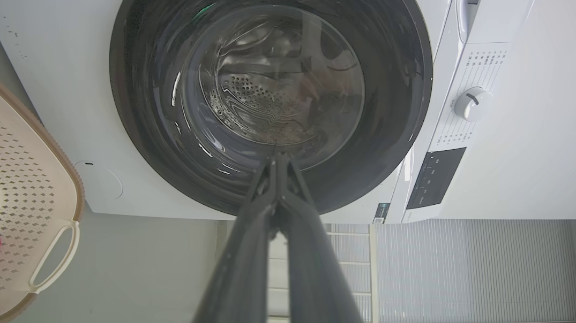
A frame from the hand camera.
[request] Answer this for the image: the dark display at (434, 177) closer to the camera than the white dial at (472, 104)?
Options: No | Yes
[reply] No
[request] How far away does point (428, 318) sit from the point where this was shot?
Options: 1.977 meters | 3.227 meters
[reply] 1.977 meters
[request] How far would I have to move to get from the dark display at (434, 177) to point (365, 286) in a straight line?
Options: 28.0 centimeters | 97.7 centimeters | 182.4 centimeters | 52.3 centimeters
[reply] 182.4 centimeters
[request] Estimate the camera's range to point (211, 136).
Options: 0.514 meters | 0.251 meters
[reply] 0.514 meters
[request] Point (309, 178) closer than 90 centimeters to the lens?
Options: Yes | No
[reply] Yes
